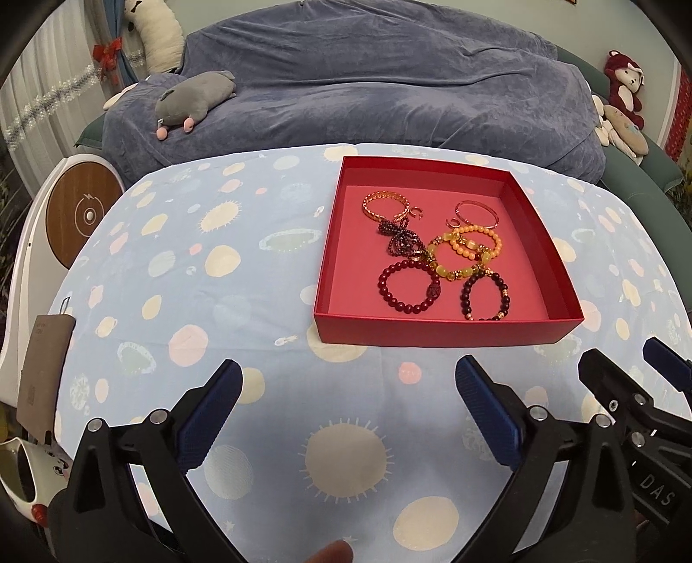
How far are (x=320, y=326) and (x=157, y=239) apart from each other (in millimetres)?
306

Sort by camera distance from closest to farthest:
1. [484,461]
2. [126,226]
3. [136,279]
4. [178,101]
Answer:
[484,461], [136,279], [126,226], [178,101]

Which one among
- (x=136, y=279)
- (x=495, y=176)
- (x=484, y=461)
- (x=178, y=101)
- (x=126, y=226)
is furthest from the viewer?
(x=178, y=101)

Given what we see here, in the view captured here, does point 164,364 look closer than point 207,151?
Yes

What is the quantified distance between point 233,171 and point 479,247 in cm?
41.1

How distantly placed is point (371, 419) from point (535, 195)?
0.43m

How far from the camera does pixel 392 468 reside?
16.0cm

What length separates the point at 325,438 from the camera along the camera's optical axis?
0.580 ft

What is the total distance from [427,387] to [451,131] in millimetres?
849

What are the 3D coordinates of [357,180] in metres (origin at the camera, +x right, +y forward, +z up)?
(0.015, 0.351, 0.140)

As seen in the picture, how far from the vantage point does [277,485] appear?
0.502ft

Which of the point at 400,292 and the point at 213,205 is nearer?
the point at 400,292

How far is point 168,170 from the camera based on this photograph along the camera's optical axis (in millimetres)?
464

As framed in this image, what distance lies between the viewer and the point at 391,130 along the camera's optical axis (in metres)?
0.76

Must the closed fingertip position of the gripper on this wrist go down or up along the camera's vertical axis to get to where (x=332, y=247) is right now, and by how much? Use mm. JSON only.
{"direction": "up", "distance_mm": 68}

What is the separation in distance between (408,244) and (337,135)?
0.66 meters

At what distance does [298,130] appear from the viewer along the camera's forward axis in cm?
76.3

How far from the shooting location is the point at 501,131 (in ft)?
2.35

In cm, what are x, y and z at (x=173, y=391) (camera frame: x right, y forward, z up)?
(-16.2, 19.5, -10.3)

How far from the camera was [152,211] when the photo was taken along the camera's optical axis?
37.1 cm

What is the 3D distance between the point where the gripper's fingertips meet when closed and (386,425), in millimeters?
96

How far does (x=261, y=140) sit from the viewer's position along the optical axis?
781mm

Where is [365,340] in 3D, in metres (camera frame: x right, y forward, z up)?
(0.016, 0.213, -0.048)

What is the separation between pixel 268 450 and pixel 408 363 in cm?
13.5

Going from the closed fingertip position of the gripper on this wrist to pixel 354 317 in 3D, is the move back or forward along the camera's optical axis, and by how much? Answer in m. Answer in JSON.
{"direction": "forward", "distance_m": 0.053}

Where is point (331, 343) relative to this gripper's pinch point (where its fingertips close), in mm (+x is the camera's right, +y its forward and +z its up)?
(-12, 92, -18)

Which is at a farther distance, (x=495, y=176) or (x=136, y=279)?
(x=495, y=176)
